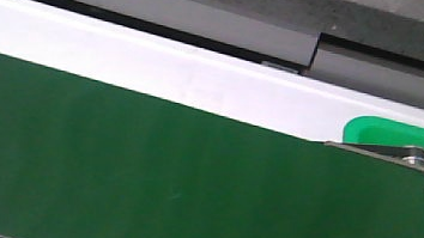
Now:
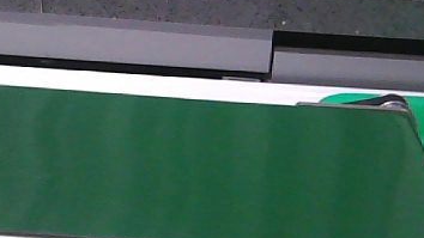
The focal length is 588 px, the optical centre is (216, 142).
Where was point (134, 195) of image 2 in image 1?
[162, 226]
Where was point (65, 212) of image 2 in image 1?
[100, 234]
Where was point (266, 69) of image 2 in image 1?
[306, 63]
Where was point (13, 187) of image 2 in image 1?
[58, 197]
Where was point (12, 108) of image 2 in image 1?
[63, 98]
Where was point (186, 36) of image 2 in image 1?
[235, 17]
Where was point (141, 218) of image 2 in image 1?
out of view
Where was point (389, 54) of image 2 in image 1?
out of view
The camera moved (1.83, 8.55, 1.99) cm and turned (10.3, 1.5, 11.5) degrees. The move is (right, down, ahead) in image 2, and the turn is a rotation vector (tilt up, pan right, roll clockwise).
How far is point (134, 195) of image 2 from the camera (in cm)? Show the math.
In image 1: (162, 226)
Lens distortion: small
Corrected for the turn = (162, 226) rotated by (-10.3, -1.5, -11.5) degrees = (173, 349)
Shift in y = 349 - 195 = 154 px
Pixels from centre = 349 - 142 = 207 px
Depth = (focal length · move down - pixels from centre · move ahead) / shift = (588 · 8.55 - 207 · 1.99) / 154 = (5027.4 - 411.93) / 154 = 4615.47 / 154 = 30.0 cm
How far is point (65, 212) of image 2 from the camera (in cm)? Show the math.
In image 1: (100, 234)
Lens distortion: small
Corrected for the turn = (100, 234) rotated by (-10.3, -1.5, -11.5) degrees = (111, 371)
Shift in y = 371 - 212 = 159 px
Pixels from centre = 371 - 142 = 229 px
Depth = (focal length · move down - pixels from centre · move ahead) / shift = (588 · 8.55 - 229 · 1.99) / 159 = (5027.4 - 455.71) / 159 = 4571.69 / 159 = 28.8 cm
